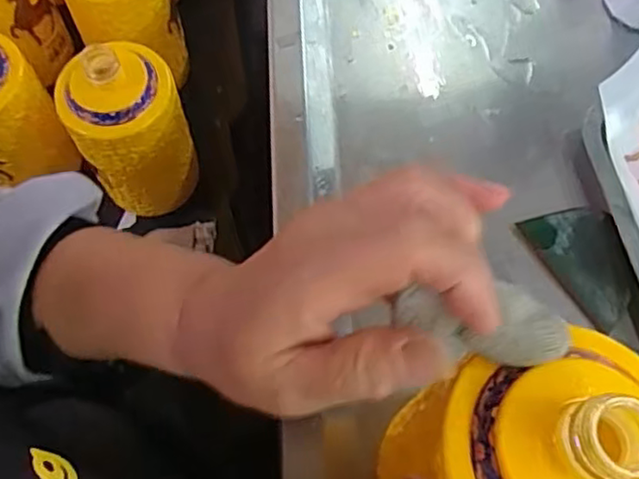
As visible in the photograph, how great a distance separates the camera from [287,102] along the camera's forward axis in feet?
1.458

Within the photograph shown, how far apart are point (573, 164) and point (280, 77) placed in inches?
8.25

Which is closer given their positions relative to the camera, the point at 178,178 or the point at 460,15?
the point at 460,15

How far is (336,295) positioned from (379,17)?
33.7 centimetres

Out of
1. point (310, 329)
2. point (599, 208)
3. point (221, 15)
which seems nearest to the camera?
point (310, 329)

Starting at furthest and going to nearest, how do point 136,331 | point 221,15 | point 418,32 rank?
point 221,15
point 418,32
point 136,331

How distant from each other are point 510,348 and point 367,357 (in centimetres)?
4.8

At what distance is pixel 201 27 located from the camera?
827mm

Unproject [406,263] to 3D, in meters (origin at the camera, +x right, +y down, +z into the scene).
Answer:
(0.027, 0.007, 0.198)

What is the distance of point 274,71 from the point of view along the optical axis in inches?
18.03

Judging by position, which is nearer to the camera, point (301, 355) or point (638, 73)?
point (301, 355)

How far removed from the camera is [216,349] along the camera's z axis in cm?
24.9

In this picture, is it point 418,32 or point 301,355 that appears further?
point 418,32

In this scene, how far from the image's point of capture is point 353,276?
204mm

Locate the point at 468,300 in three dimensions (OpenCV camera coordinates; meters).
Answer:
(0.046, 0.019, 0.200)

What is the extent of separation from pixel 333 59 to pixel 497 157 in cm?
13.6

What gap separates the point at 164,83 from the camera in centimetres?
48.5

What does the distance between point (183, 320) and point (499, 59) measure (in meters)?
0.330

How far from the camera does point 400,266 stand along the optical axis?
0.654ft

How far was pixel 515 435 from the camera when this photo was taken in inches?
8.21

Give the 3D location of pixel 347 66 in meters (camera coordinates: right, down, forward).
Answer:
(0.020, -0.126, 0.469)

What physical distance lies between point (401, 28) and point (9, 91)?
29.7cm

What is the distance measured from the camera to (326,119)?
0.451 meters
